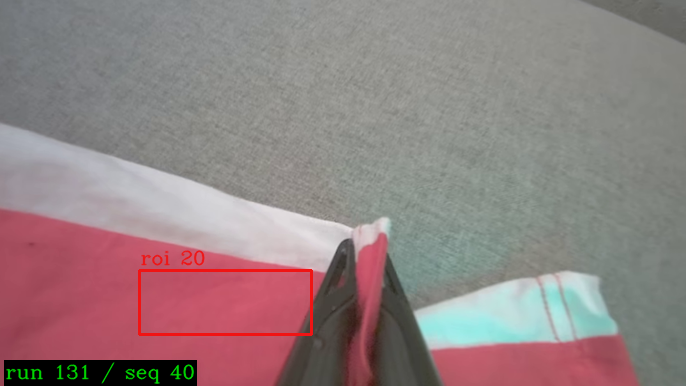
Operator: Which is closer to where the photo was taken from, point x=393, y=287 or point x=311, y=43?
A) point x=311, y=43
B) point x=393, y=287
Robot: B) point x=393, y=287
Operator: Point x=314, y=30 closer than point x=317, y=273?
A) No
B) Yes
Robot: A) No
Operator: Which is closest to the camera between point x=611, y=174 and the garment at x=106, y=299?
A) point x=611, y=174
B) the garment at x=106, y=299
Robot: B) the garment at x=106, y=299
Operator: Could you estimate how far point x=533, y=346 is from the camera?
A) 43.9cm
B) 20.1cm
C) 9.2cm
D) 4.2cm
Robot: C) 9.2cm
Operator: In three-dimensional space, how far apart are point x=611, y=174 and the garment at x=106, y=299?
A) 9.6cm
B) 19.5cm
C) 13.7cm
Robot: B) 19.5cm
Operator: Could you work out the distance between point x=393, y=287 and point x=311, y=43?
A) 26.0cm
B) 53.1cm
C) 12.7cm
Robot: C) 12.7cm
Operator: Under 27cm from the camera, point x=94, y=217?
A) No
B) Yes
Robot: B) Yes
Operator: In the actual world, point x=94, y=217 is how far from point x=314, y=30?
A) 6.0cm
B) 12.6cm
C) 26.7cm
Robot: B) 12.6cm
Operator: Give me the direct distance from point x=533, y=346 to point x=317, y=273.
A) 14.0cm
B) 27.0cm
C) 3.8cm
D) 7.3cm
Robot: D) 7.3cm
